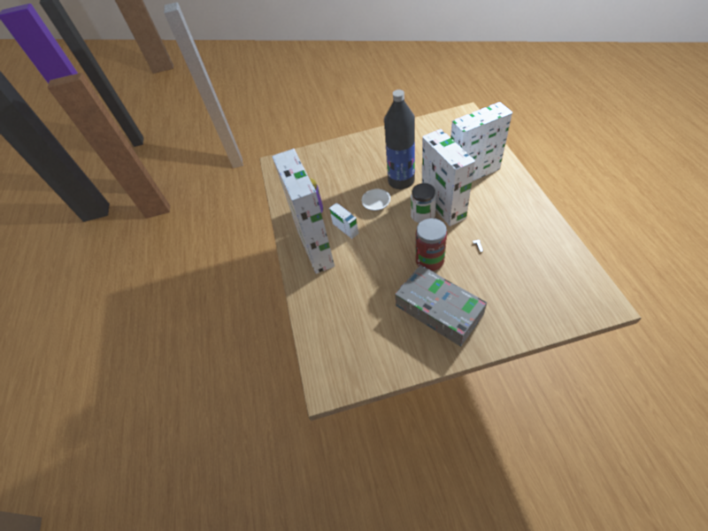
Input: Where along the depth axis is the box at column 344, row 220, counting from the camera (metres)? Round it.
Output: Approx. 1.2 m
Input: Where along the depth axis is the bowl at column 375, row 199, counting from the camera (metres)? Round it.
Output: Approx. 1.3 m
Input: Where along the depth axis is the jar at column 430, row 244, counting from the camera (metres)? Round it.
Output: Approx. 1.1 m
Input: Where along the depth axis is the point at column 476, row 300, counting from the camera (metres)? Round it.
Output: Approx. 1.0 m
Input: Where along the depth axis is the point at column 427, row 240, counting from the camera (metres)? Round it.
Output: Approx. 1.1 m
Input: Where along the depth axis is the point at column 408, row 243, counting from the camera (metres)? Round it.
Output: Approx. 1.2 m
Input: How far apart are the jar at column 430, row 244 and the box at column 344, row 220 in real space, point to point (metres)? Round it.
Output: Approx. 0.3 m
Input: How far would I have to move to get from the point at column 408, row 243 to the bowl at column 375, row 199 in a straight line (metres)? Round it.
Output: Approx. 0.2 m
